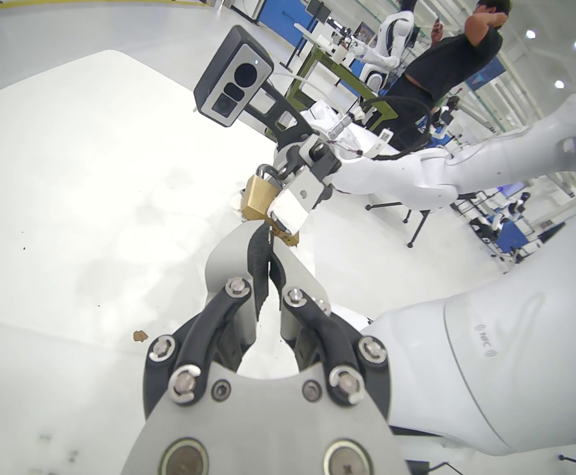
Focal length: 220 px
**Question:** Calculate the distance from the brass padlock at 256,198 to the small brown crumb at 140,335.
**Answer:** Approximately 0.205 metres.

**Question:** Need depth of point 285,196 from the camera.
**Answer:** I'd estimate 0.127 metres.

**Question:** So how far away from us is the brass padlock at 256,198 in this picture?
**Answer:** About 0.129 metres from the camera.

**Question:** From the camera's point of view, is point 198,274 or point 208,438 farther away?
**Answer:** Probably point 198,274.

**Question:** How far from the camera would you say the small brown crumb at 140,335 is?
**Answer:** 0.223 metres, roughly.

